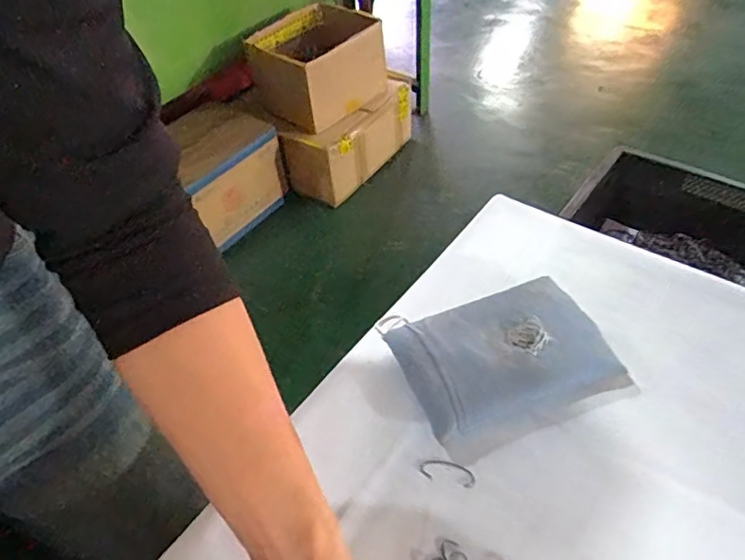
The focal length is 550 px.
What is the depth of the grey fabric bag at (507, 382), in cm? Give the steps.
Edges: (414, 397), (593, 321)
Actual size ≈ 16.3 cm
Apparent size = √((593 - 414)² + (397 - 321)²) = 194 px
Depth = focal length · actual size / apparent size = 550 · 16.3 / 194 = 46.2 cm
